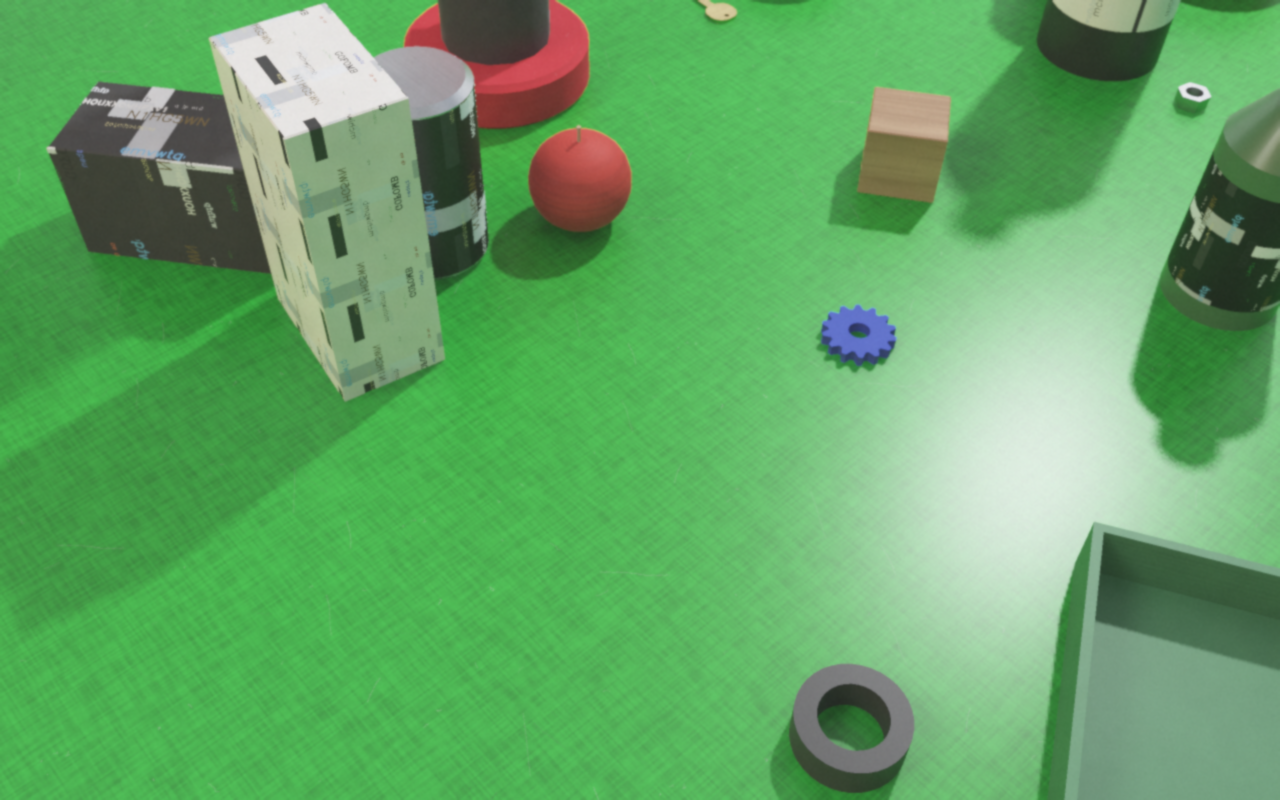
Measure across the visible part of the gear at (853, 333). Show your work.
Actual span ≈ 4.3 cm
Edge pixels: (821, 327), (895, 343)
Apparent span = √((895 − 821)² + (343 − 327)²) = 76 px
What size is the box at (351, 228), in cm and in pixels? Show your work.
Actual span ≈ 19.6 cm
Edge pixels: (294, 13), (392, 381)
Apparent span = √((392 − 294)² + (381 − 13)²) = 381 px
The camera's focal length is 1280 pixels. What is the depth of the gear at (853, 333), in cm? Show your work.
Distance = focal length × actual span / apparent span = 1280 × 4.3 / 76 = 72.4 cm
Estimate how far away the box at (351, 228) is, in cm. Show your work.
Distance = focal length × actual span / apparent span = 1280 × 19.6 / 381 = 65.8 cm
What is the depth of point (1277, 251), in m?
0.697
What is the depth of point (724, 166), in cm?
83.9
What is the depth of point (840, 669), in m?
0.567
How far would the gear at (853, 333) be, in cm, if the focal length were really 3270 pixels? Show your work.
Distance = focal length × actual span / apparent span = 3270 × 4.3 / 76 = 185.0 cm
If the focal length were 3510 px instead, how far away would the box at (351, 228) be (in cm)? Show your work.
Distance = focal length × actual span / apparent span = 3510 × 19.6 / 381 = 180.6 cm
